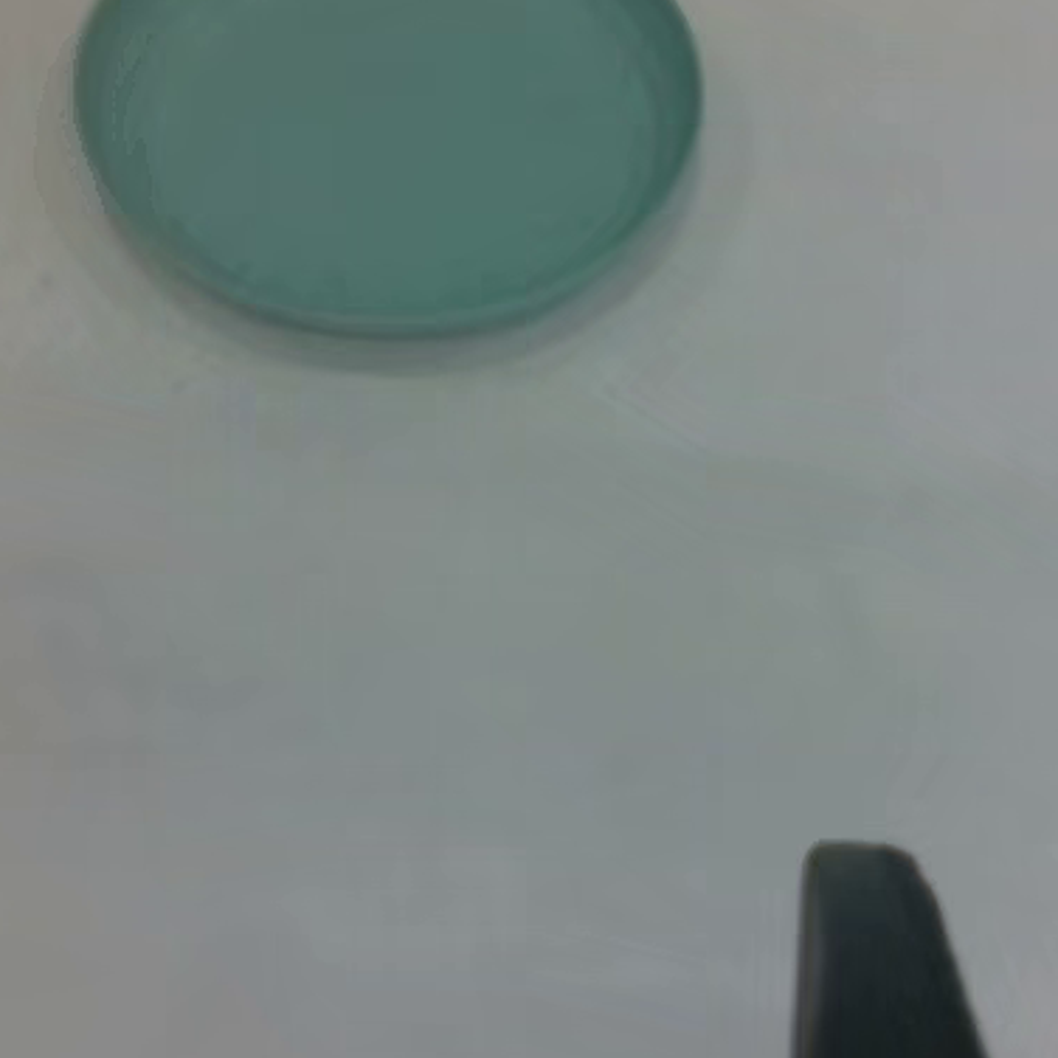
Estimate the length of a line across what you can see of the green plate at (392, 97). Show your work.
True size ≈ 20.7 cm
Edge pixels: (74, 102), (702, 102)
Size in pixels = 702 - 74 = 628 px
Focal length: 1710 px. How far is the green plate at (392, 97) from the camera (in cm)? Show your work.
Distance = focal length × true size / size in pixels = 1710 × 20.7 / 628 = 56.4 cm
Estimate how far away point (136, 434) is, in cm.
51.3
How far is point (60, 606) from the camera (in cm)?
48.2
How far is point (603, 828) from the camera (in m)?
0.455
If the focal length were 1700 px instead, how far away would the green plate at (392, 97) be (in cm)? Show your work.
Distance = focal length × true size / size in pixels = 1700 × 20.7 / 628 = 56.0 cm
